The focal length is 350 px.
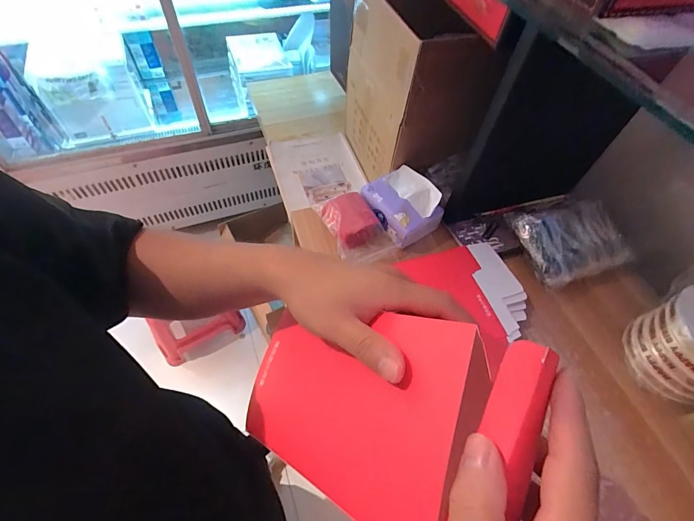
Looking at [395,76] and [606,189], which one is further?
[606,189]

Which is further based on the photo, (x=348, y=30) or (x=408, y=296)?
(x=348, y=30)

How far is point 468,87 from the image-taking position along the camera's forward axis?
1.920ft

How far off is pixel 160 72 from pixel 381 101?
1089 mm

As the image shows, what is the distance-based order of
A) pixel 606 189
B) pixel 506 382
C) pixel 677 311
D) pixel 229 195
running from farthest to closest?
pixel 229 195 → pixel 606 189 → pixel 677 311 → pixel 506 382

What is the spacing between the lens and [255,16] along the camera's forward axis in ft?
3.59

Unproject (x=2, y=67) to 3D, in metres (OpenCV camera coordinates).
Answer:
(-1.094, -0.613, 1.107)

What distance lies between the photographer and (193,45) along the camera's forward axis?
4.697ft

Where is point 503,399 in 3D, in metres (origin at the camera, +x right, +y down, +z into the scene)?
(0.072, 0.064, 0.161)

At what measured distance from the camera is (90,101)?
3.439 ft

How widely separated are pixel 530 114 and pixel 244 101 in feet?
3.47

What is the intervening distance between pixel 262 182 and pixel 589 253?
46.48 inches

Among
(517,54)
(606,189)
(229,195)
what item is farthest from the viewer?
(229,195)

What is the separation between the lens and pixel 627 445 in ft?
1.63

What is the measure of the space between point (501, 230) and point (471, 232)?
6.7 centimetres

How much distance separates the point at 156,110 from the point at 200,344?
97.6 centimetres

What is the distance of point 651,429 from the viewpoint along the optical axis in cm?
50.2

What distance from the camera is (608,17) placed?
0.27m

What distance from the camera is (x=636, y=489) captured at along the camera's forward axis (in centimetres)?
46.6

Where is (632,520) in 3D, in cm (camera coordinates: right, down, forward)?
(36.3, 33.1, 44.4)

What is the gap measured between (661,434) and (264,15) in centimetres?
135.6

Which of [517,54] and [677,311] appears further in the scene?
[677,311]

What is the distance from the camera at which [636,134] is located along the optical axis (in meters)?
0.63
